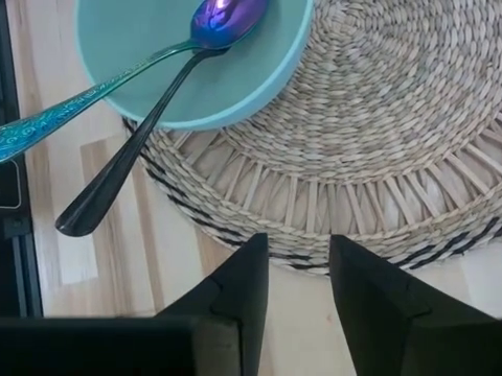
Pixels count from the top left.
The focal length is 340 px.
[INFO] L/R of the teal handle @ [56, 113] w.r.t. gripper: left
[INFO] the dark utensil @ [131, 151] lateral side relative to the gripper: left
[INFO] the purple-bowled spoon @ [230, 16] fingertip range (millimeters): 180
[INFO] Camera frame vertical offset sign from the gripper axis for the dark utensil @ [131, 151]: up
